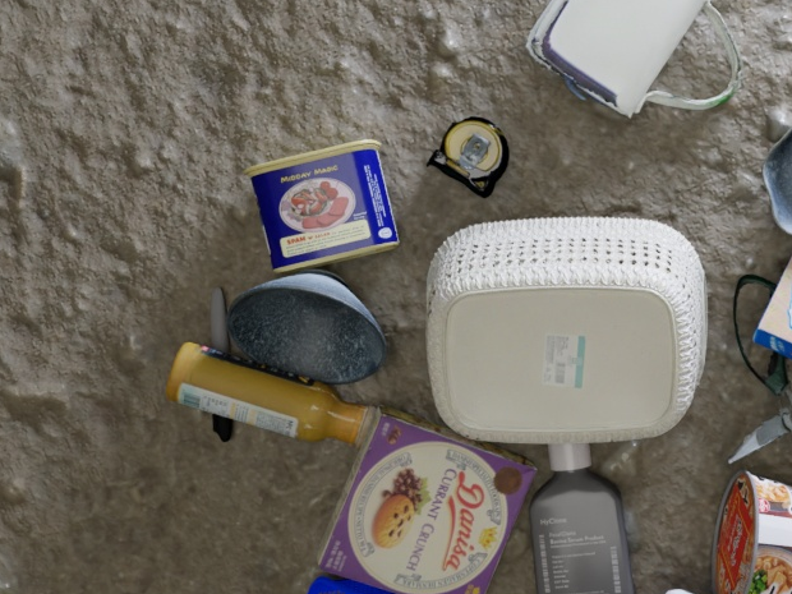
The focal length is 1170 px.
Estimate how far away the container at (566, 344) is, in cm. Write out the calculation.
Endpoints: (426, 330), (707, 330)
Real size ≈ 23.1 cm
Size in pixels = 707 − 426 = 281 px
Depth = focal length × real size / size in pixels = 1170 × 23.1 / 281 = 96.2 cm
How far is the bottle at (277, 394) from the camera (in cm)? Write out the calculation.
Endpoints: (171, 369), (362, 430)
Real size ≈ 17.4 cm
Size in pixels = √((362 − 171)² + (430 − 369)²) = 201 px
Depth = focal length × real size / size in pixels = 1170 × 17.4 / 201 = 101.3 cm
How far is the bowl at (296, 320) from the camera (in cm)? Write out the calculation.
Endpoints: (228, 306), (386, 346)
Real size ≈ 14.0 cm
Size in pixels = √((386 − 228)² + (346 − 306)²) = 163 px
Depth = focal length × real size / size in pixels = 1170 × 14.0 / 163 = 100.5 cm
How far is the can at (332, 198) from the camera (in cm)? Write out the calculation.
Endpoints: (261, 221), (388, 191)
Real size ≈ 11.3 cm
Size in pixels = √((388 − 261)² + (221 − 191)²) = 130 px
Depth = focal length × real size / size in pixels = 1170 × 11.3 / 130 = 101.7 cm
